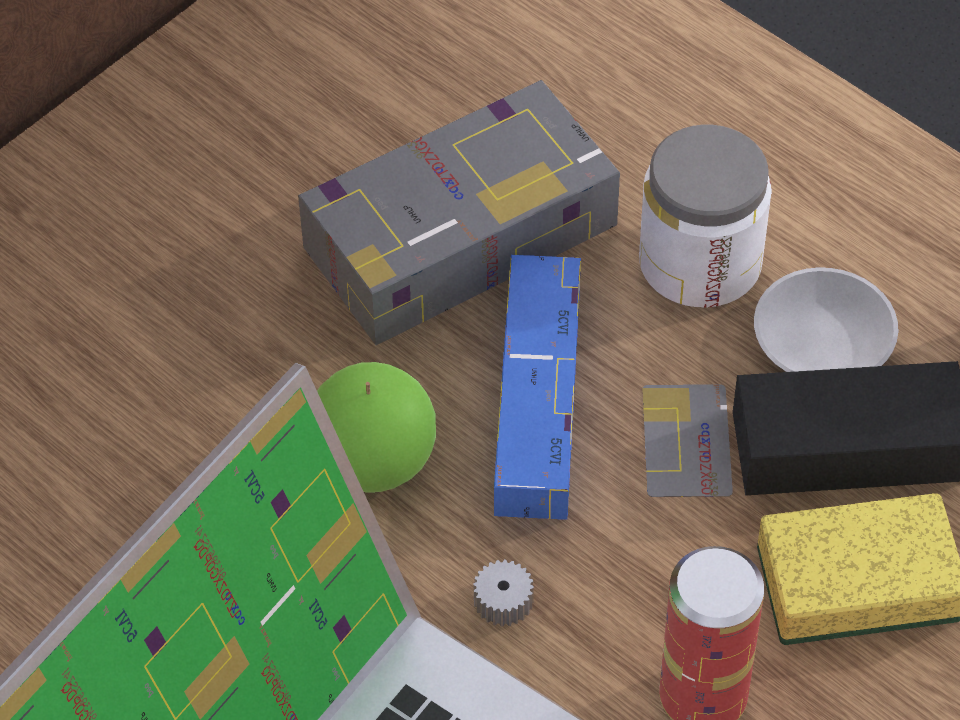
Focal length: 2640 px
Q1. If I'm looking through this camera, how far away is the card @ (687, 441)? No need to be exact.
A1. Somewhere near 1.7 meters.

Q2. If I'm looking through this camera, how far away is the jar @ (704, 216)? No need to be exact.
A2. Somewhere near 1.7 meters.

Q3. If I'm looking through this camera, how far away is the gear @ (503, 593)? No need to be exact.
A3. Somewhere near 1.6 meters.

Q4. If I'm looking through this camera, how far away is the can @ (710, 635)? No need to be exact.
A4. Somewhere near 1.5 meters.

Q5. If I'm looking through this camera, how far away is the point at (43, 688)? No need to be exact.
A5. Somewhere near 1.4 meters.

